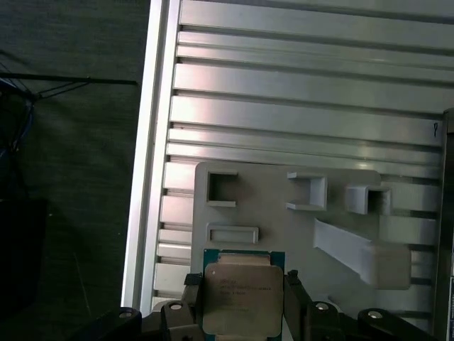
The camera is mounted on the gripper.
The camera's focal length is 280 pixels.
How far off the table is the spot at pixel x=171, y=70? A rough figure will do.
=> Its height is 0 cm.
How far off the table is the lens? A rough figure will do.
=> It's 34 cm up.
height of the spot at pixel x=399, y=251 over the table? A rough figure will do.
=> Its height is 15 cm.
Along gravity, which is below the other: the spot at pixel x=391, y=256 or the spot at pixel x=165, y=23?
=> It's the spot at pixel x=165, y=23.
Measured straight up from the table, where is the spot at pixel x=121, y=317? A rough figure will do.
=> Its height is 23 cm.
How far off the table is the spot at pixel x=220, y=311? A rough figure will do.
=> It's 18 cm up.
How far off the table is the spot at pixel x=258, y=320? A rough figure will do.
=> It's 18 cm up.
